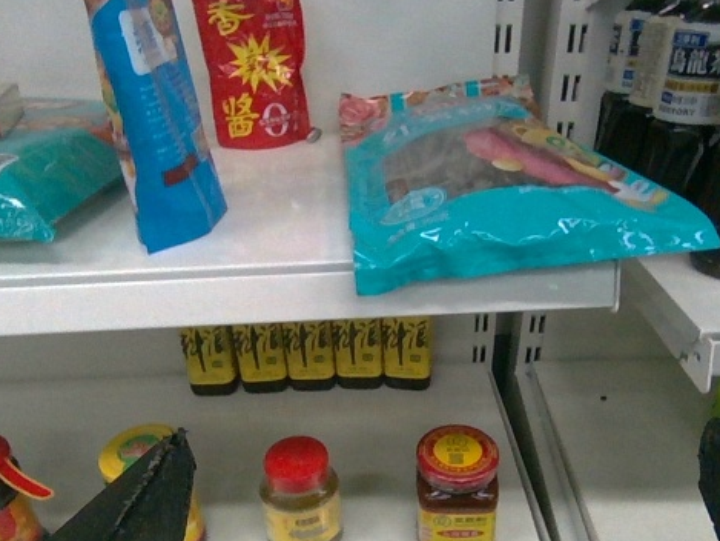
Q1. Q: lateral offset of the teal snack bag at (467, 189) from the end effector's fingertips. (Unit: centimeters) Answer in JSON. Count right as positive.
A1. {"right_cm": 4.2}

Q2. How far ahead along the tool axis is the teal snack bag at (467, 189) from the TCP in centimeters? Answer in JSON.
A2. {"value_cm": 28.7}

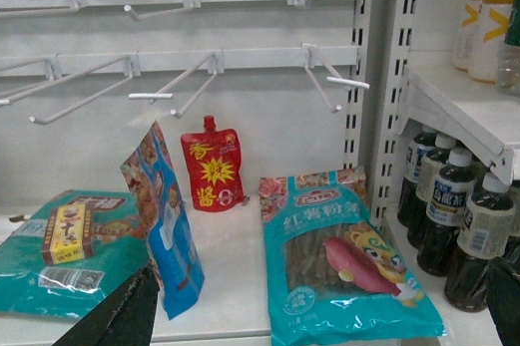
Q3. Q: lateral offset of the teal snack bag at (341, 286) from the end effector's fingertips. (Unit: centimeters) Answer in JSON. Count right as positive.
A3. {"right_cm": 6.6}

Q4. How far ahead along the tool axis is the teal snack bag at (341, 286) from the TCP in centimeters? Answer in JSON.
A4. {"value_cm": 29.8}

